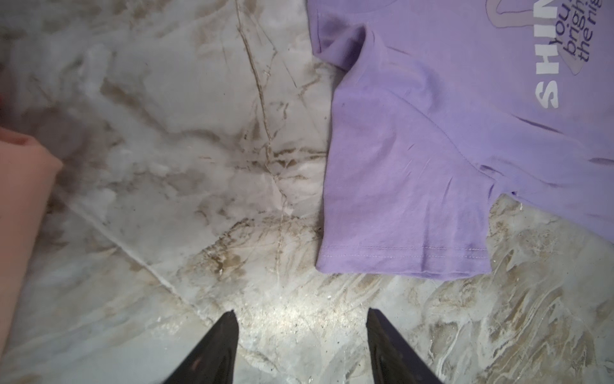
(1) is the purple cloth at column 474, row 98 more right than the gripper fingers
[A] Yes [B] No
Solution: [A]
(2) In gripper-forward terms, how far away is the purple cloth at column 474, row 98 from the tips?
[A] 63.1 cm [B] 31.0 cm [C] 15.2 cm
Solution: [C]
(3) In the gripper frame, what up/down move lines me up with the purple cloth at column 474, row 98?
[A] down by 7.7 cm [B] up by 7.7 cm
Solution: [B]
